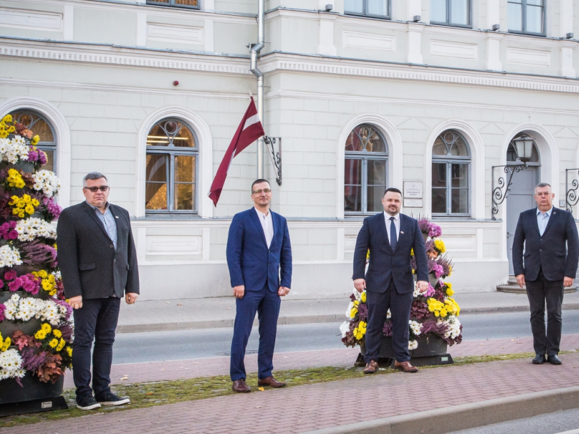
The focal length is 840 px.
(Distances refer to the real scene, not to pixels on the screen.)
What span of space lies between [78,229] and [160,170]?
1093 centimetres

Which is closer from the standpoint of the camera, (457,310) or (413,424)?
(413,424)

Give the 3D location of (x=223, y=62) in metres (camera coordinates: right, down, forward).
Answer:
(-1.40, -3.30, 17.97)

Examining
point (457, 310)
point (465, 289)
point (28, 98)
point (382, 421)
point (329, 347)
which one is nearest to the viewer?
point (382, 421)

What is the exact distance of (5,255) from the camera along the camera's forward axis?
6717 millimetres

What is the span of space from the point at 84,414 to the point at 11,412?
22.7 inches

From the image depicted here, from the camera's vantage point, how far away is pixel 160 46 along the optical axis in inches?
687

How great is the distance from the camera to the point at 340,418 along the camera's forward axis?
6.36 meters

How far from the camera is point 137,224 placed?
16988 mm

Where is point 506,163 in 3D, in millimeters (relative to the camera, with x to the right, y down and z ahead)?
(5230, -1288, 20291)

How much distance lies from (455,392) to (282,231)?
7.02ft

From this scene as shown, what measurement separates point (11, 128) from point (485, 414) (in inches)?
180

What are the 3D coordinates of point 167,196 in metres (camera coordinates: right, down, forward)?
(-2.58, -0.43, 17.72)

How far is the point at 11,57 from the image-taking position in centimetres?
1613

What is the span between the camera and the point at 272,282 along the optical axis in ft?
25.4

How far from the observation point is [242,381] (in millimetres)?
7657

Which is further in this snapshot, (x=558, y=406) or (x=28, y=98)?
(x=28, y=98)

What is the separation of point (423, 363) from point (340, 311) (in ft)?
21.7

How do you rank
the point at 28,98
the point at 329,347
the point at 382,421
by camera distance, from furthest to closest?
the point at 28,98
the point at 329,347
the point at 382,421

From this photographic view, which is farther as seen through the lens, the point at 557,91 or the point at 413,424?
the point at 557,91

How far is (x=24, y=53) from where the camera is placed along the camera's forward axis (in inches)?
636

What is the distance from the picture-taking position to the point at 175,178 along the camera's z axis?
1782 cm

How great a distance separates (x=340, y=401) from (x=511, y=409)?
4.63 ft
